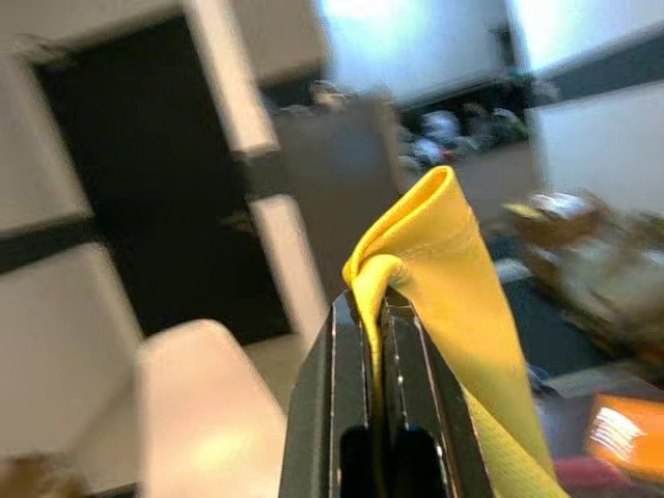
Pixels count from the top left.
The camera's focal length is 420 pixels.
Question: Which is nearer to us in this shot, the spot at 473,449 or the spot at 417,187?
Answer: the spot at 473,449

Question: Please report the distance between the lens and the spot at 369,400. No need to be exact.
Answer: 70 millimetres

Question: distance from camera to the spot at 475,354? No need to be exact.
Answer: 111 millimetres

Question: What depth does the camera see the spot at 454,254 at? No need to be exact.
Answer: 114 millimetres

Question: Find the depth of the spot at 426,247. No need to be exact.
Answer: 110 millimetres

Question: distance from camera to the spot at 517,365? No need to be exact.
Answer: 117 millimetres

